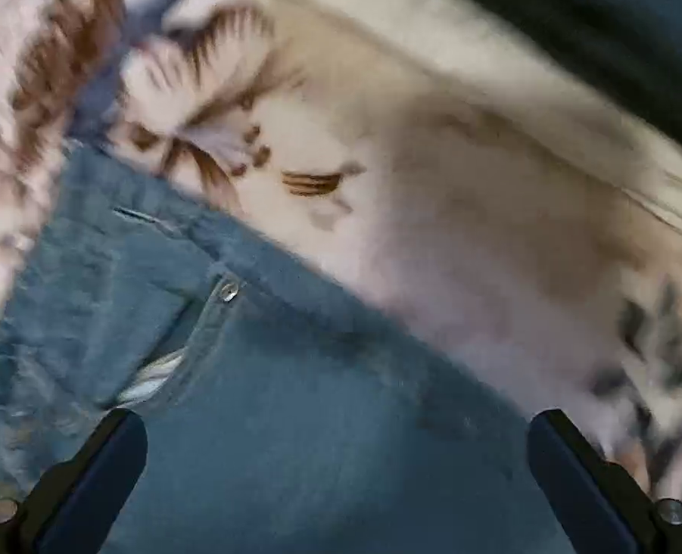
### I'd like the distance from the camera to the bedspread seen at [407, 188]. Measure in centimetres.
Looks like 18.4 centimetres.

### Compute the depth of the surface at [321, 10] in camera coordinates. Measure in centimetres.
17.8 centimetres, roughly.

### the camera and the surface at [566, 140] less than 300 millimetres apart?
yes

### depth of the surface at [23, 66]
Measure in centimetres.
That's 20.2 centimetres.

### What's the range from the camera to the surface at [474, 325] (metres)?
Depth: 0.185 metres.

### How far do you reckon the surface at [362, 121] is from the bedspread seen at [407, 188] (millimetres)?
Roughly 33 millimetres.

